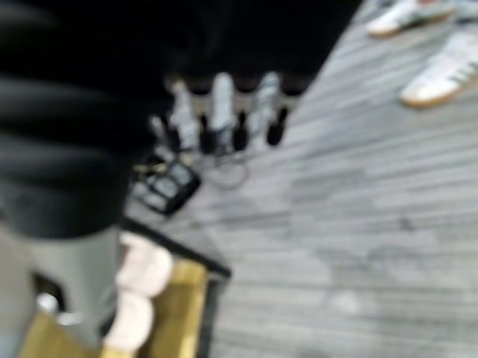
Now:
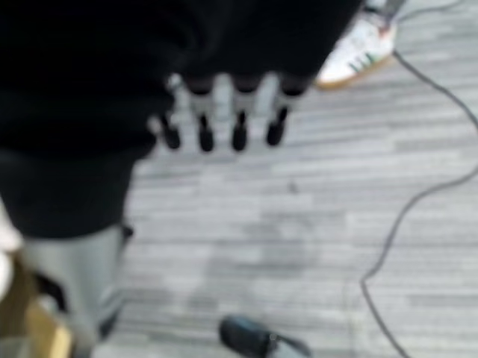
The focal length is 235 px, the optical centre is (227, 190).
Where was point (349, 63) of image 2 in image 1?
[450, 77]
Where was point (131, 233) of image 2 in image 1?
[228, 274]
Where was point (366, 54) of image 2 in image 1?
[470, 64]
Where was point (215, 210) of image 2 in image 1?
[314, 253]
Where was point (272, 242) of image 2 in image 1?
[389, 291]
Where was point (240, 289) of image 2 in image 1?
[357, 345]
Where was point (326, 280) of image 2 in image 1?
[471, 338]
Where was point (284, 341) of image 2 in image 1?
out of view
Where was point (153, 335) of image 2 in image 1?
out of view
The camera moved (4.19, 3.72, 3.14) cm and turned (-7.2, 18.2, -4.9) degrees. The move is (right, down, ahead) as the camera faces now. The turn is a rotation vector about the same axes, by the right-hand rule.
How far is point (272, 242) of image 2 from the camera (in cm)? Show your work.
In image 1: (389, 291)
Lens distortion: small
Corrected for the turn = (389, 291) rotated by (7.2, -18.2, 4.9) degrees = (286, 255)
Parallax in x = 286 - 272 = 14 px
Pixels from centre = 286 - 227 = 59 px
Depth = (focal length * move right - pixels from centre * move ahead) / parallax = (235 * 4.19 - 59 * 3.14) / 14 = (984.65 - 185.26) / 14 = 799.39 / 14 = 57.1 cm
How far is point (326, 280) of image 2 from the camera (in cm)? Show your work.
In image 1: (471, 338)
Lens distortion: too large to triangulate
Depth ~ 52.3 cm
